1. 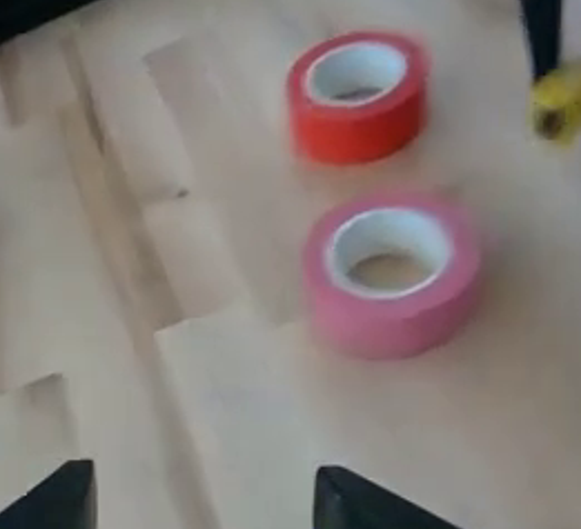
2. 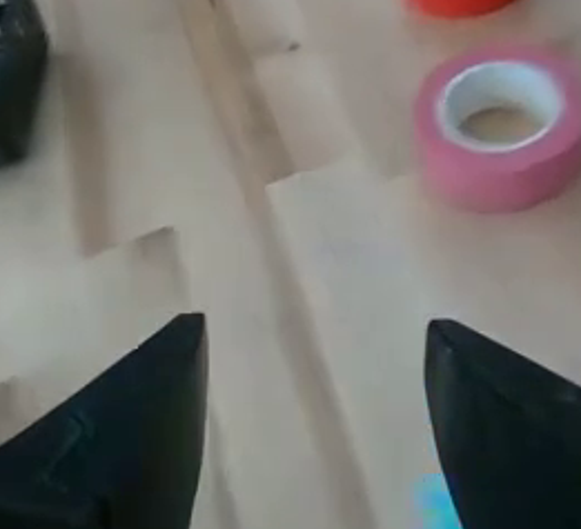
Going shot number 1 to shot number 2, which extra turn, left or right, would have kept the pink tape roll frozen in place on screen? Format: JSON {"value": "right"}
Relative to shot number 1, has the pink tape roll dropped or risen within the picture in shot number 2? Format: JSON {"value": "risen"}
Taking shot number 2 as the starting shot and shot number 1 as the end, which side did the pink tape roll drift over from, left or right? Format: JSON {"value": "right"}
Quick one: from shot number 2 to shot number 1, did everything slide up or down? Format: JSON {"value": "down"}
